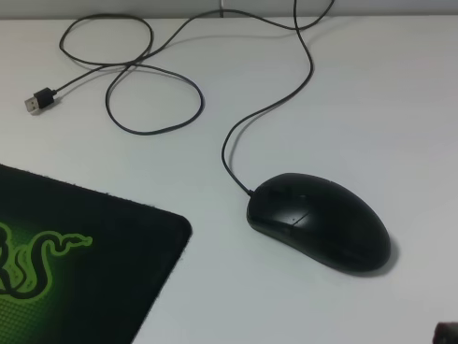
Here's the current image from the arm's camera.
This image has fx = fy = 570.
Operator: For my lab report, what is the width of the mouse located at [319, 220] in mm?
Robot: 60 mm
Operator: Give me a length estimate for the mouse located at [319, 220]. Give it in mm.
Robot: 112 mm
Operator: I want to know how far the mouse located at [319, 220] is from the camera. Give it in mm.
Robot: 414 mm
